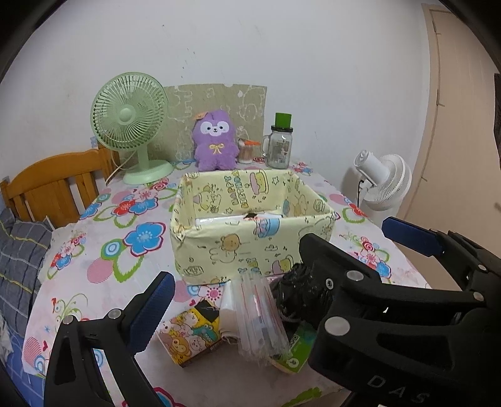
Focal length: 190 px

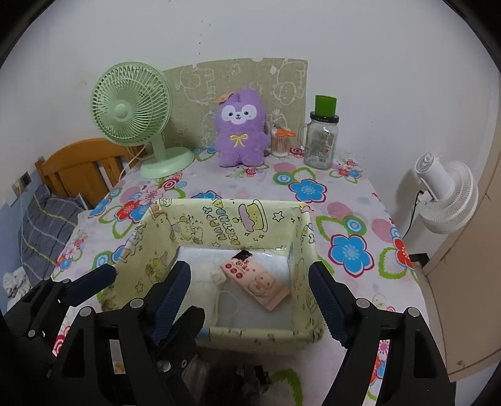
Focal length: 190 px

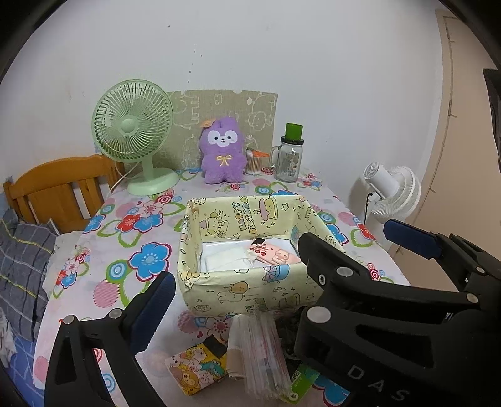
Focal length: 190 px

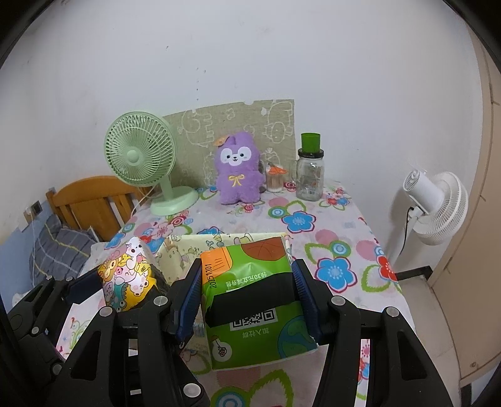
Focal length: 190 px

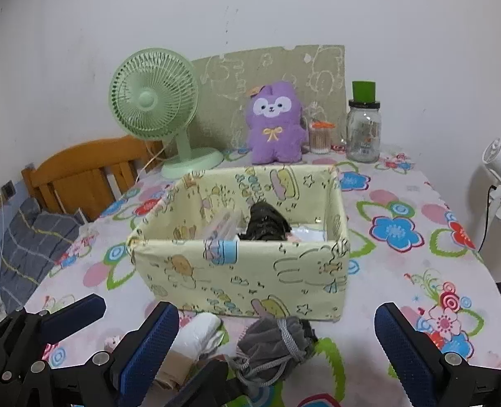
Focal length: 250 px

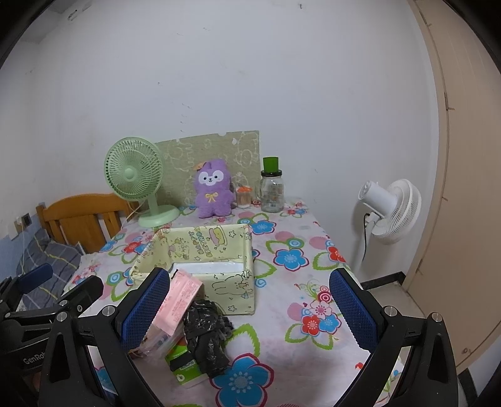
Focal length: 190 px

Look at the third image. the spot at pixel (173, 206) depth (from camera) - 45 cm
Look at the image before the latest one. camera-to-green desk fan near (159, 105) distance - 48 cm
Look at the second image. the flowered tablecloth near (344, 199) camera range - 37 cm
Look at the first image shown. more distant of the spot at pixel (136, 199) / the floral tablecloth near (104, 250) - the spot at pixel (136, 199)
